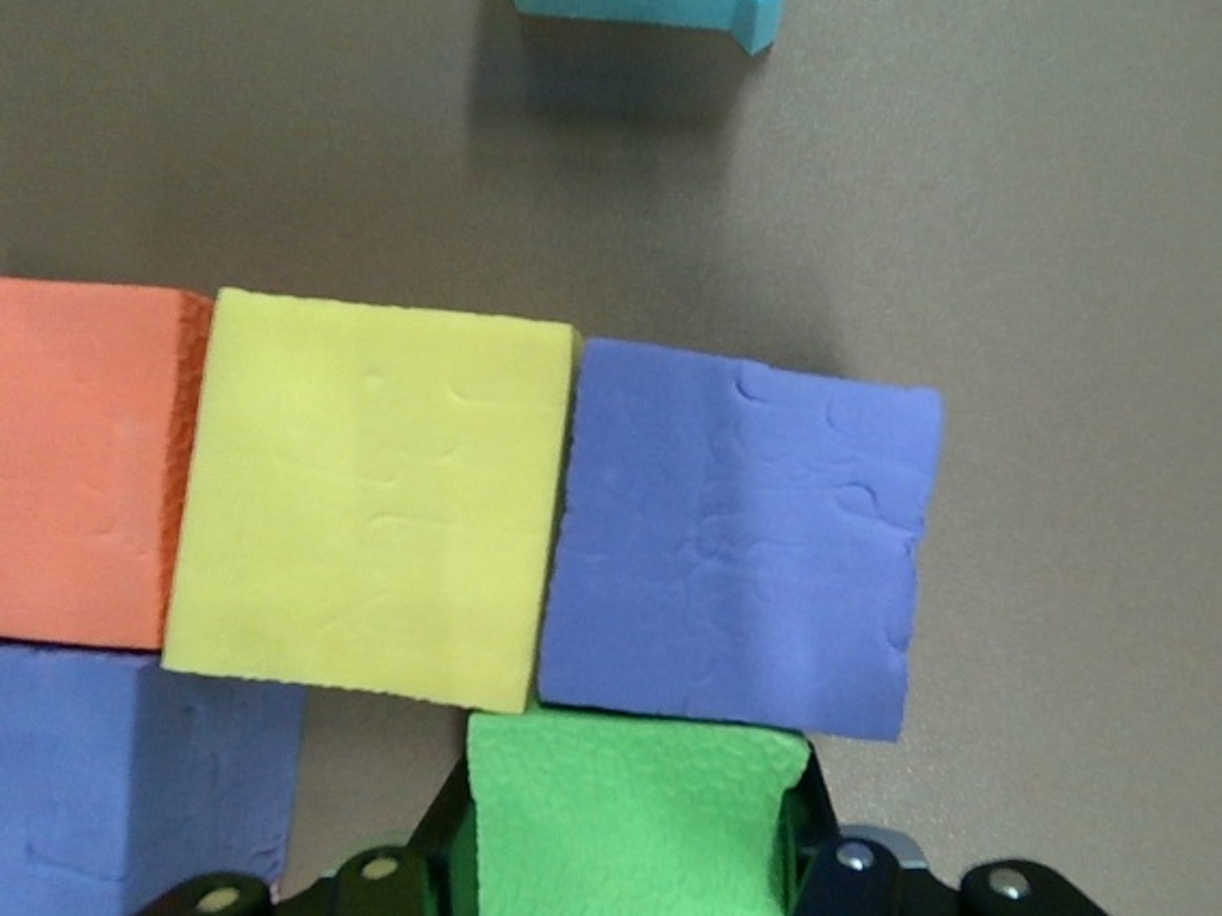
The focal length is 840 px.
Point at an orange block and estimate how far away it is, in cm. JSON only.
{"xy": [89, 464], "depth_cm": 13.2}
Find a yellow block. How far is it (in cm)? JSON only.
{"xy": [367, 488], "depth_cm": 13.2}
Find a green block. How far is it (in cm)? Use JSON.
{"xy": [623, 856], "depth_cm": 13.0}
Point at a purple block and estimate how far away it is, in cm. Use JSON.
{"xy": [733, 544], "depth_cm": 13.3}
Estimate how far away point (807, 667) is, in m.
0.13
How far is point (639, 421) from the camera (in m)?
0.13
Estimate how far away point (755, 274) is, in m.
0.19
